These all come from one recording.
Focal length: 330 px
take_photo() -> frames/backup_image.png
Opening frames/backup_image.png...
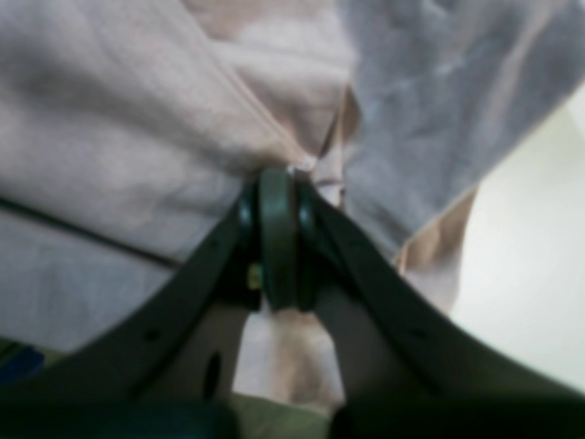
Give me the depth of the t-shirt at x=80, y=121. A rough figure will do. 11 cm
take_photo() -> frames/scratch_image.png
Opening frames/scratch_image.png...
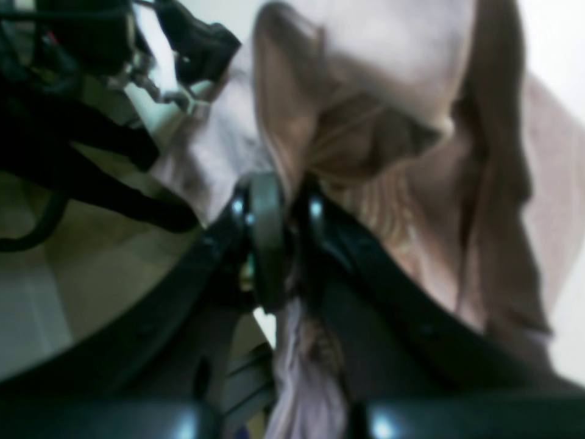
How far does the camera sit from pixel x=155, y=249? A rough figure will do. 126 cm
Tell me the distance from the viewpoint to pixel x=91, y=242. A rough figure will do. 139 cm
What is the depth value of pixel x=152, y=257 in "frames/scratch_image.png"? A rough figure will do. 126 cm
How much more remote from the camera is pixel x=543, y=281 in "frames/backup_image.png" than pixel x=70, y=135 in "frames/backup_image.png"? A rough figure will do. 3 cm
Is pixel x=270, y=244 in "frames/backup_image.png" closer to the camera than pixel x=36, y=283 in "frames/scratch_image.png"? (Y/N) Y
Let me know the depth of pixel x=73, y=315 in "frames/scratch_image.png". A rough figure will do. 138 cm
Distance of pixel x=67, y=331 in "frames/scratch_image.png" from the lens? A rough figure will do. 139 cm
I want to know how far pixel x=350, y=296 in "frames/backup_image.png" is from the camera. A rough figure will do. 7 cm
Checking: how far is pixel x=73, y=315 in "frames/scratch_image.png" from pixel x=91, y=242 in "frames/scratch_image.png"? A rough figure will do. 31 cm
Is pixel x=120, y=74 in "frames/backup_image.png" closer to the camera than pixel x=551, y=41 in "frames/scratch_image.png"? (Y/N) Y
